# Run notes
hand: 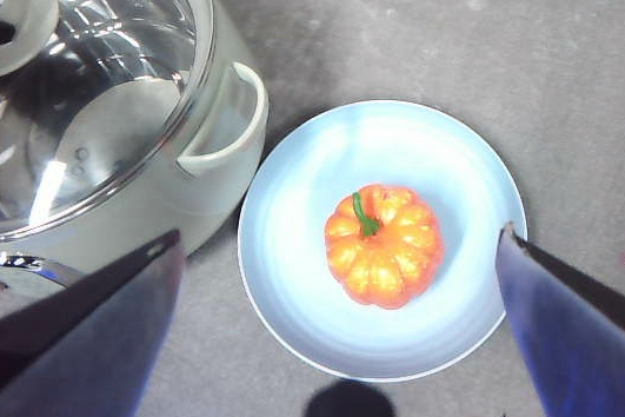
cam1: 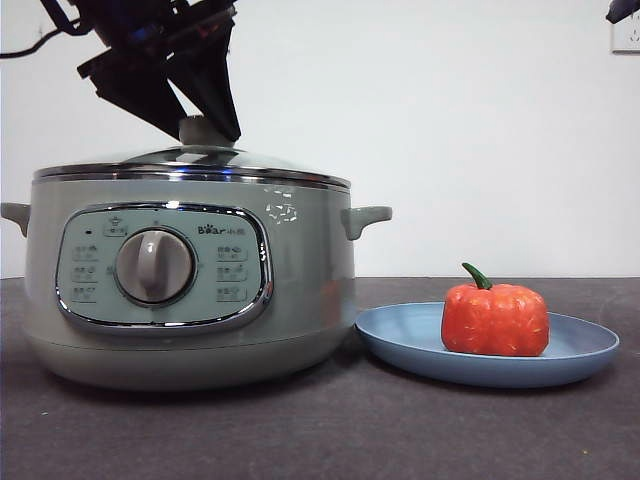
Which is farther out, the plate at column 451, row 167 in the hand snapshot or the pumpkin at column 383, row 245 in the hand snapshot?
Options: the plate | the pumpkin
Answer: the plate
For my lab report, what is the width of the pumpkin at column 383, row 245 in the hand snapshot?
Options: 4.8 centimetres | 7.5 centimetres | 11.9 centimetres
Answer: 7.5 centimetres
